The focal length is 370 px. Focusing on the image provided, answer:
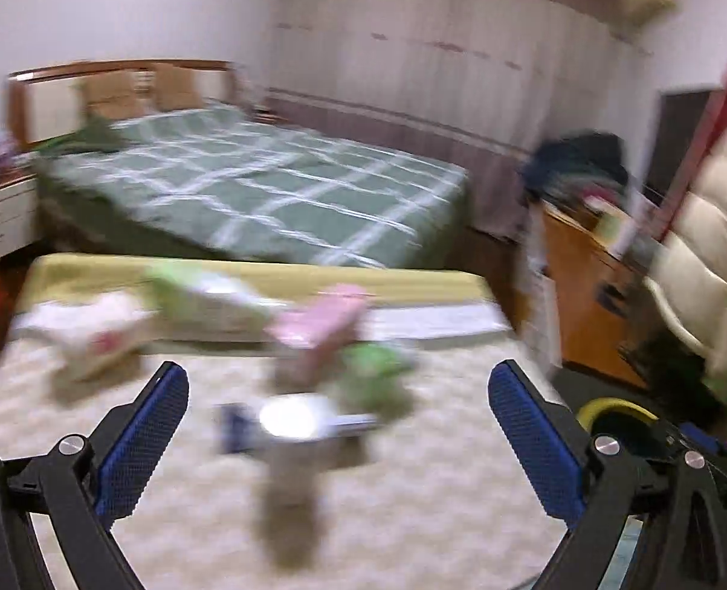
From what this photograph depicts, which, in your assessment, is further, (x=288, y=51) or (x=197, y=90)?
(x=288, y=51)

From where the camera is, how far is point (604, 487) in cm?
5.6

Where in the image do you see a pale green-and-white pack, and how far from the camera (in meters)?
(205, 299), 0.363 meters

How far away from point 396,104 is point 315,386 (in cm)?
314.3

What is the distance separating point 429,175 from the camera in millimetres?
1929

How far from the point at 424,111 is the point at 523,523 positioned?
10.477ft

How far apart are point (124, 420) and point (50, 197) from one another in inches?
74.41

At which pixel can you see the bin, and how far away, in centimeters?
(613, 408), 47.4 centimeters

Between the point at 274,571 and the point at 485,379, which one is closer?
the point at 274,571

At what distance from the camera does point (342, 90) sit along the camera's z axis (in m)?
3.04

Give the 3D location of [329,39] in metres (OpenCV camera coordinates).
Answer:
(-0.280, -2.365, 2.857)

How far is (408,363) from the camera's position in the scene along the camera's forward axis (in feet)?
1.13

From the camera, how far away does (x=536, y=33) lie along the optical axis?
2.24 meters

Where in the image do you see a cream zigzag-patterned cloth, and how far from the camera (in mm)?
(428, 520), 256 mm

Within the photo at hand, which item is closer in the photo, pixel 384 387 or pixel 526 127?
pixel 384 387

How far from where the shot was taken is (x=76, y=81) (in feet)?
4.74

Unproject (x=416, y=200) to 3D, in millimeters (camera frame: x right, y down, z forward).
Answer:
(220, -386, 1486)

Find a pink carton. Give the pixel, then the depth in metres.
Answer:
(323, 323), 0.361 metres

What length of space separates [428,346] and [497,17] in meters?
3.15

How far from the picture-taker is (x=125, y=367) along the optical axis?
0.31 metres

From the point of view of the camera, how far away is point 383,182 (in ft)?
5.34
